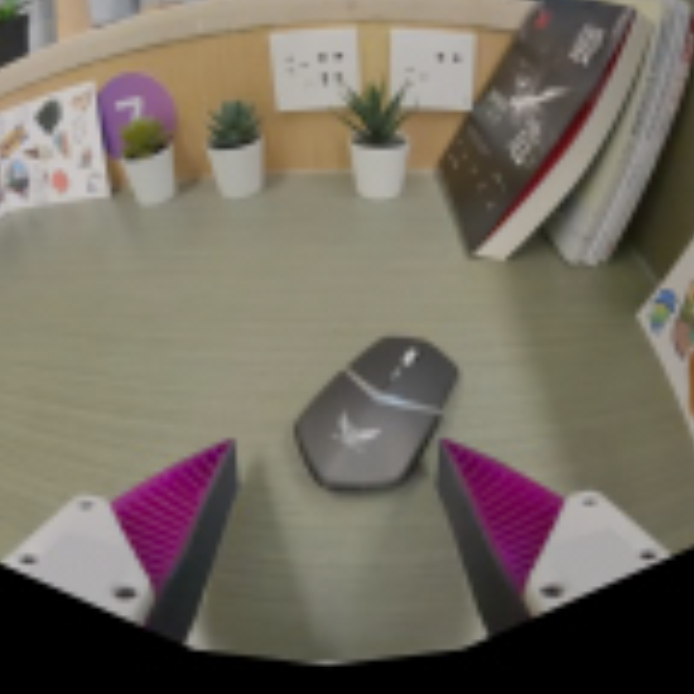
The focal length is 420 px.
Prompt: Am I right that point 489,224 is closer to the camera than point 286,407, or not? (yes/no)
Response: no

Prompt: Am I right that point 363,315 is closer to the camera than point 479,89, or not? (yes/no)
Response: yes

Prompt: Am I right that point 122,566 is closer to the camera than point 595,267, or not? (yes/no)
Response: yes

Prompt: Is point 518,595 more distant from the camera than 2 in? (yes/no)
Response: yes

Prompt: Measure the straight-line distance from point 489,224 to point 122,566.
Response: roughly 12.7 in

